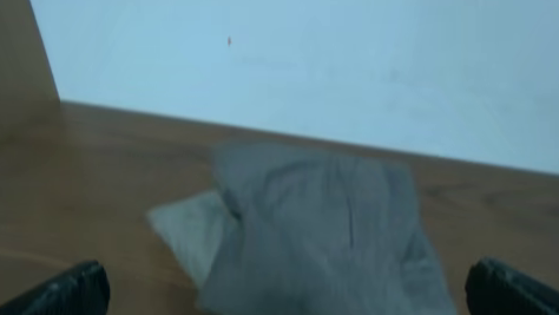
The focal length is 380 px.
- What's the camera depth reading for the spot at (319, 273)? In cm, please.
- 38.0 cm
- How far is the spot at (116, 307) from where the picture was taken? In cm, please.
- 44.1 cm
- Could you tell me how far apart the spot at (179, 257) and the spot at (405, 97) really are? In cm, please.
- 44.0 cm
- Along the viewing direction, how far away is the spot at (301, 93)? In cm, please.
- 67.6 cm
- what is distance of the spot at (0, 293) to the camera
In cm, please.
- 44.8 cm
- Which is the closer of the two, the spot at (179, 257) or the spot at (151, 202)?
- the spot at (179, 257)
